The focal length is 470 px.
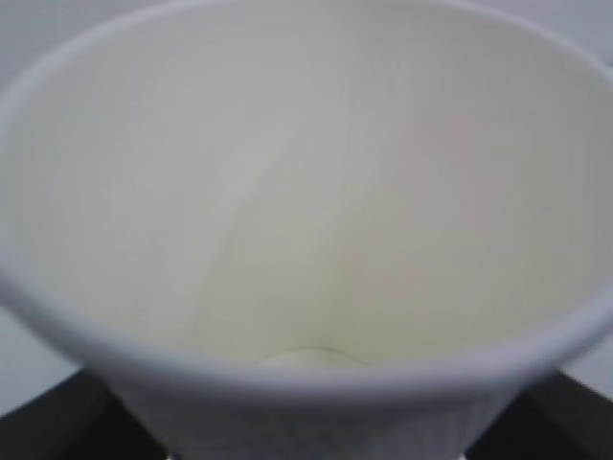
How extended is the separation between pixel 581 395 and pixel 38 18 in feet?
1.37

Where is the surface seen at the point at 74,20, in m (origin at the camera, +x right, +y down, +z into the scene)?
(-0.182, -0.152, 0.372)

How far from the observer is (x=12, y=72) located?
379 mm

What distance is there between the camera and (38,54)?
378mm

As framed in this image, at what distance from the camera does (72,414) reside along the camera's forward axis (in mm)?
69

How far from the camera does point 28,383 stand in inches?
8.75

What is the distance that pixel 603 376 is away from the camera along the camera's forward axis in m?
0.26

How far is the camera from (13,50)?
36.8cm

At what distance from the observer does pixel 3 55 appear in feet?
1.21

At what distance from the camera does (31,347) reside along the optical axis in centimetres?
21.0

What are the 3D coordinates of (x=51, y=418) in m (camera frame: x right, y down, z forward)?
(-0.037, 0.029, 0.068)

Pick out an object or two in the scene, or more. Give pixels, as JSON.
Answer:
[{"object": "cup", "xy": [306, 221]}]
